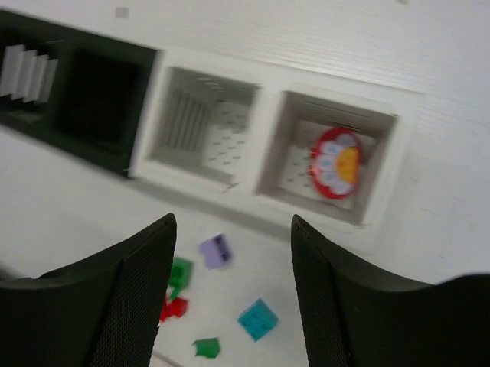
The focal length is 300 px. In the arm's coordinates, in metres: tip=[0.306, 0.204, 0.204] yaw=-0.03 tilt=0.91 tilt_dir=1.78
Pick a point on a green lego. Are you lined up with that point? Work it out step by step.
Green lego: pixel (208, 348)
Where the gripper would land if it went straight down: (261, 210)
Offset right in the picture ≈ -0.093 m
Offset up in the picture ≈ -0.182 m
Picture right, in the arm's axes = (cos(yaw), sin(yaw)) = (cos(-0.03), sin(-0.03)) = (1.000, -0.030)
Picture up, in the arm's axes = (-sin(yaw), cos(yaw)) = (0.030, 1.000)
Move = offset right × picture right + offset up × picture up = -0.093 × (1.000, -0.030) + (-0.182) × (0.030, 1.000) = (-0.098, -0.179) m
Target = tip + move = (0.306, 0.204) + (-0.098, -0.179) = (0.208, 0.025) m
Distance to move = √((-0.098)² + (-0.179)²) = 0.204 m
Lined up (within 0.02 m)? 0.204 ≥ 0.02, so no
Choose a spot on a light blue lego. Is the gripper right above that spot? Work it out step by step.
Light blue lego: pixel (257, 319)
Where the gripper would land if it went straight down: (261, 210)
Offset right in the picture ≈ -0.030 m
Offset up in the picture ≈ -0.133 m
Picture right, in the arm's axes = (cos(yaw), sin(yaw)) = (cos(-0.03), sin(-0.03)) = (1.000, -0.030)
Picture up, in the arm's axes = (-sin(yaw), cos(yaw)) = (0.030, 1.000)
Move = offset right × picture right + offset up × picture up = -0.030 × (1.000, -0.030) + (-0.133) × (0.030, 1.000) = (-0.034, -0.132) m
Target = tip + move = (0.306, 0.204) + (-0.034, -0.132) = (0.272, 0.072) m
Distance to move = √((-0.034)² + (-0.132)²) = 0.136 m
Lined up (within 0.02 m)? 0.136 ≥ 0.02, so no
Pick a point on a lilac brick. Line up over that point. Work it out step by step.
Lilac brick: pixel (215, 248)
Where the gripper would land if it went straight down: (261, 210)
Offset right in the picture ≈ -0.074 m
Offset up in the picture ≈ -0.053 m
Picture right, in the arm's axes = (cos(yaw), sin(yaw)) = (cos(-0.03), sin(-0.03)) = (1.000, -0.030)
Picture up, in the arm's axes = (-sin(yaw), cos(yaw)) = (0.030, 1.000)
Move = offset right × picture right + offset up × picture up = -0.074 × (1.000, -0.030) + (-0.053) × (0.030, 1.000) = (-0.076, -0.051) m
Target = tip + move = (0.306, 0.204) + (-0.076, -0.051) = (0.230, 0.153) m
Distance to move = √((-0.076)² + (-0.051)²) = 0.092 m
Lined up already (within 0.02 m)? 0.092 ≥ 0.02, so no
